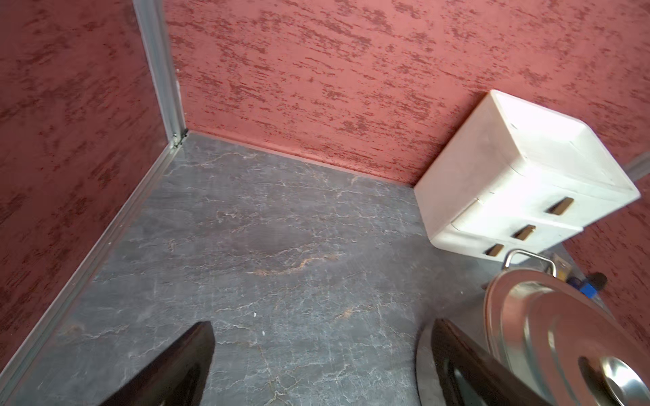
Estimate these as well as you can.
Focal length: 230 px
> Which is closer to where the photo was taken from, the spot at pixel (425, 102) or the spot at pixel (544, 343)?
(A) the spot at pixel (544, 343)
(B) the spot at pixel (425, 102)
A
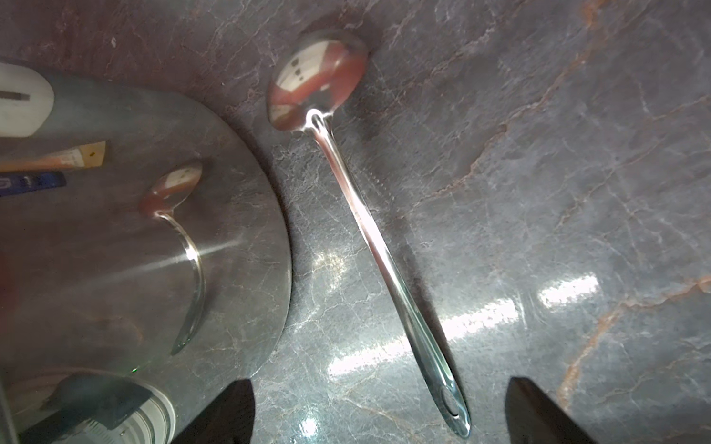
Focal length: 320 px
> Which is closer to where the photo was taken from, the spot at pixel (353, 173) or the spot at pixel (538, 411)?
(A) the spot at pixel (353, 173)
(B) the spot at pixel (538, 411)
B
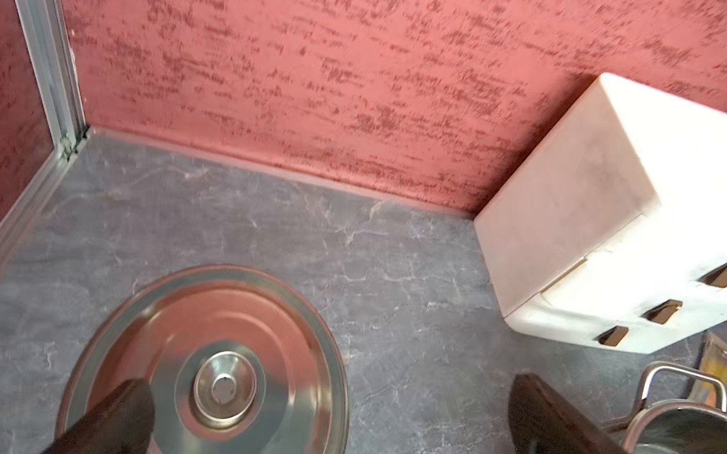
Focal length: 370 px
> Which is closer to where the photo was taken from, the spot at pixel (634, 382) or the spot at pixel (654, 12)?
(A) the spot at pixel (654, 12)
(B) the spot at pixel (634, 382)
A
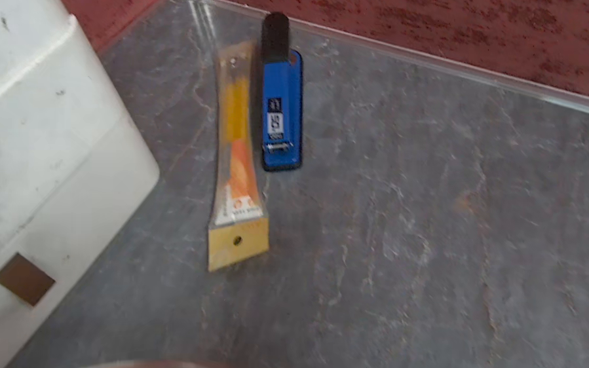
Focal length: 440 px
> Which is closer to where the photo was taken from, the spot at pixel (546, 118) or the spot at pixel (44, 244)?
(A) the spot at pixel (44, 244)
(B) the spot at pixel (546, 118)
A
